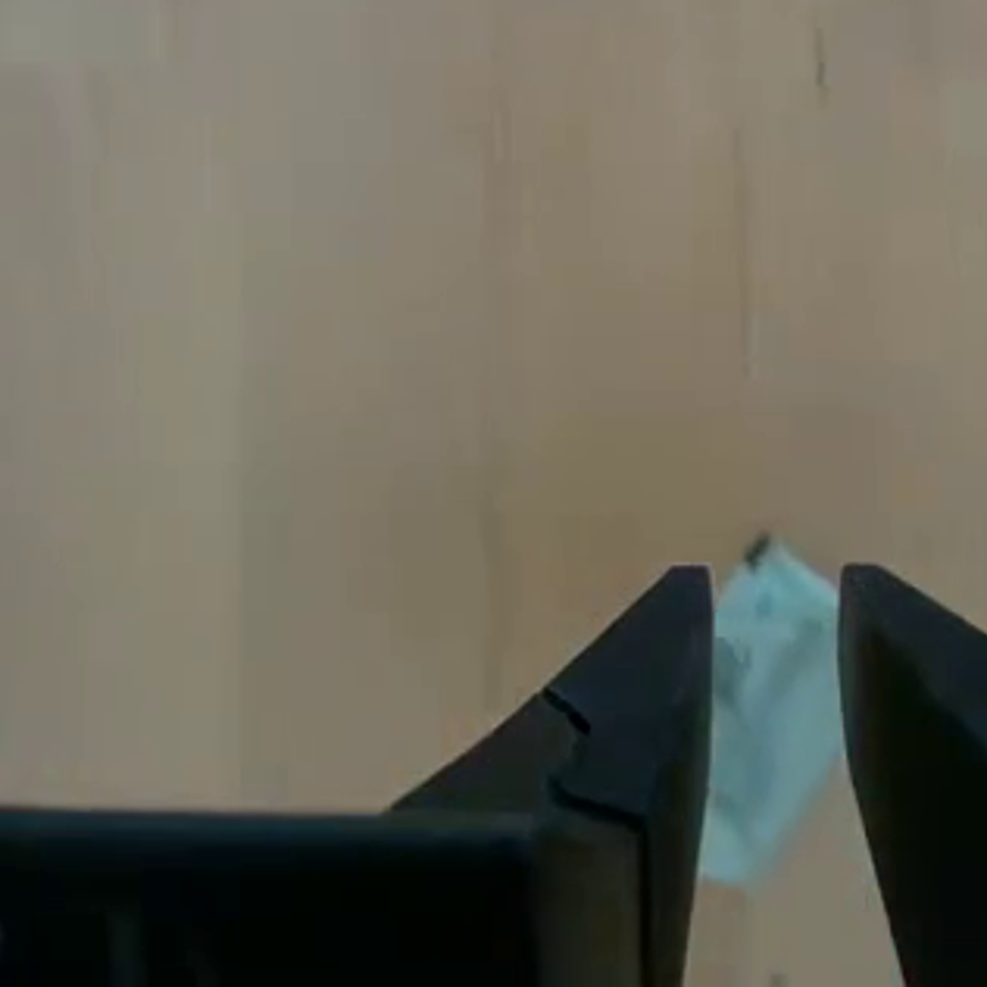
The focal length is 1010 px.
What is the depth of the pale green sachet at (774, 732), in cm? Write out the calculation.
Real span ≈ 6.1 cm
Edge pixels: (767, 869), (785, 544)
Span in pixels = √((785 − 767)² + (869 − 544)²) = 325 px
Distance from the camera = focal length × real span / span in pixels = 1010 × 6.1 / 325 = 19.0 cm
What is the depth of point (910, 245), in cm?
19.1
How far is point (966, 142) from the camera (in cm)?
19.2
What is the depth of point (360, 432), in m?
0.189
